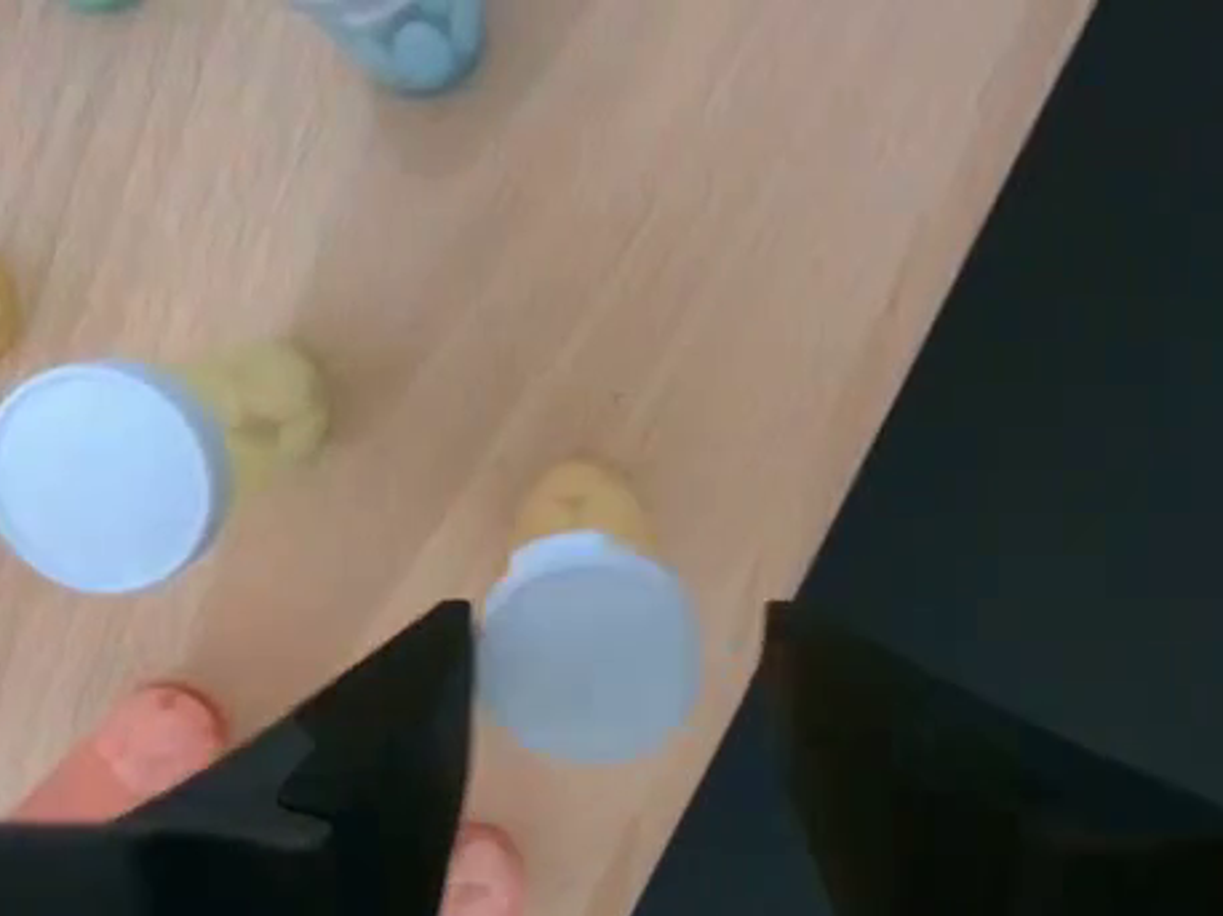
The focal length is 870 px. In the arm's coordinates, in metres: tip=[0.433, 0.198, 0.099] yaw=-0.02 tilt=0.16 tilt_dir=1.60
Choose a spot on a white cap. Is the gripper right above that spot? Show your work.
White cap: at (586, 642)
Where the gripper would land: (636, 640)
Gap right in the picture ≈ -0.007 m
Gap up in the picture ≈ 0.005 m
Picture right, in the arm's axes = (cos(yaw), sin(yaw)) = (cos(-0.02), sin(-0.02)) = (1.000, -0.020)
Picture up, in the arm's axes = (-sin(yaw), cos(yaw)) = (0.020, 1.000)
Move = gap right × picture right + gap up × picture up = -0.007 × (1.000, -0.020) + 0.005 × (0.020, 1.000) = (-0.007, 0.005) m
Goal = tip + move = (0.433, 0.198) + (-0.007, 0.005) = (0.426, 0.203) m
Distance to move = √((-0.007)² + 0.005²) = 0.009 m
Lined up (within 0.02 m)? 0.009 < 0.02, so yes
